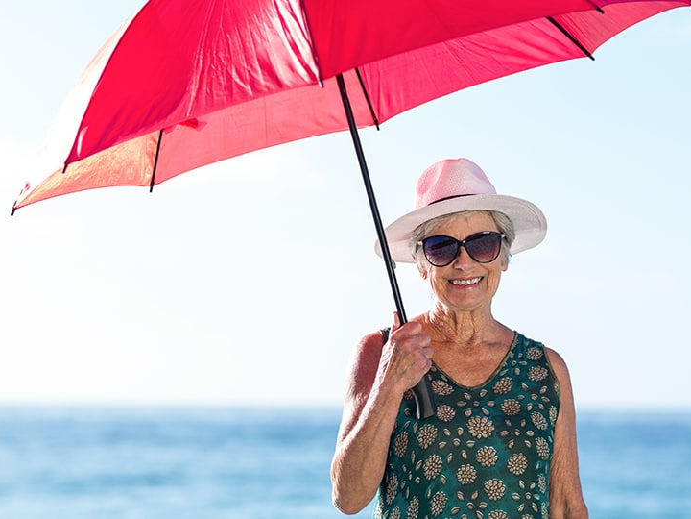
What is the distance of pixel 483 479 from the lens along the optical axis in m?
3.69

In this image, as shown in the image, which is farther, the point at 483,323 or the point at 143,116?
the point at 483,323

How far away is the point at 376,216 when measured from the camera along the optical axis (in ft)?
12.0

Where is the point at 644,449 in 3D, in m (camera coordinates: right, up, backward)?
(10.05, -6.38, -43.32)

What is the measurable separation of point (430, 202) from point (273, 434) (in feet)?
155

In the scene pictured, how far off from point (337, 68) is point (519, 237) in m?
1.11

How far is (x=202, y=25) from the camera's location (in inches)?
132

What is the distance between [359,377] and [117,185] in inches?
40.4

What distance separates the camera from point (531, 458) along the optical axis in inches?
146

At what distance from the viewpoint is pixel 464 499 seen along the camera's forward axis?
367 cm

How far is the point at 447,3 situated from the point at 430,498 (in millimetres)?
1385

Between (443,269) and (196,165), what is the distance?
95 cm

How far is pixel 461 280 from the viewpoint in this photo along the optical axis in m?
3.72

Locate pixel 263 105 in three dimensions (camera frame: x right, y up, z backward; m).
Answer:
(-0.27, 0.50, -4.29)

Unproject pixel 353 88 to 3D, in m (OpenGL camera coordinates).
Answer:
(0.03, 0.58, -4.41)

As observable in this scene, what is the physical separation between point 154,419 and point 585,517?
6975 cm

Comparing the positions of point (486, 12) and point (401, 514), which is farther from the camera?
point (401, 514)

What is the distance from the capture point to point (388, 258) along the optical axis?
144 inches

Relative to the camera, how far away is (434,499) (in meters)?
3.66

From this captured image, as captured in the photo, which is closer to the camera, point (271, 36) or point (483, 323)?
point (271, 36)

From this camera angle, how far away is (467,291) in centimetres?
372
